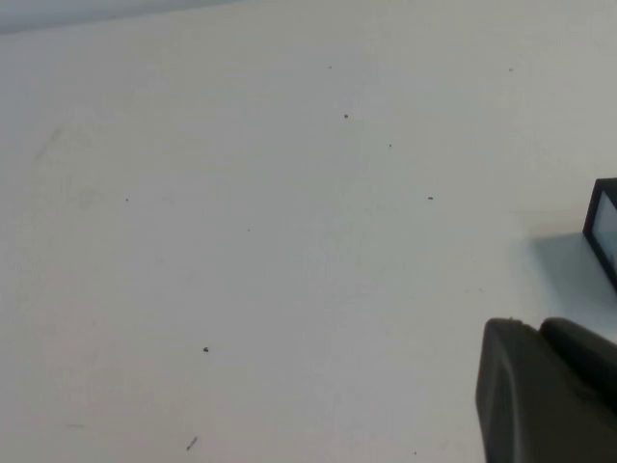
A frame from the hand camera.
please estimate depth for the spot at pixel <154, 385> Roughly 11.2 inches from the viewpoint.
From where this photo was taken, how far away is the spot at pixel <137, 149>? 17.1 inches, roughly.
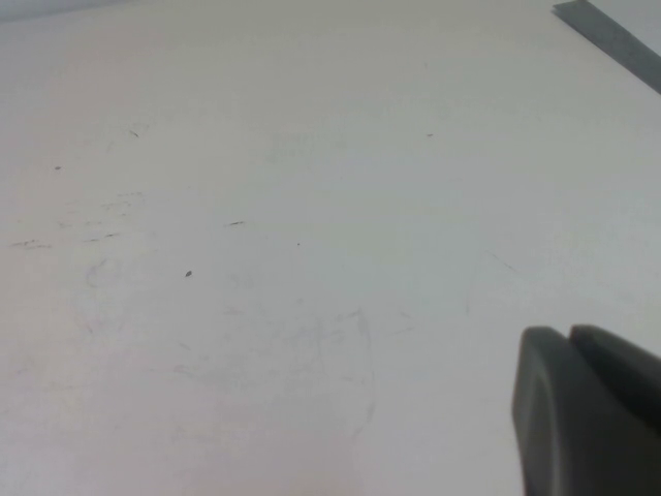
please estimate depth for the spot at pixel <230, 276> Roughly 13.8 inches from the viewpoint.
From where this photo was taken, how far away is the spot at pixel <94, 131>? 18.6 inches, roughly.
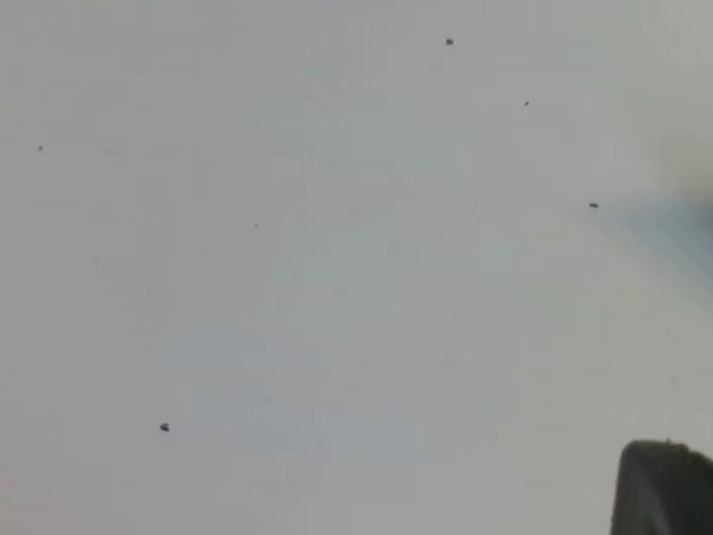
please estimate depth for the spot at pixel <98, 288> Roughly 13.2 inches from the viewpoint.
From where this photo was taken, how far away is the spot at pixel <454, 189>? 14.1 inches, roughly.
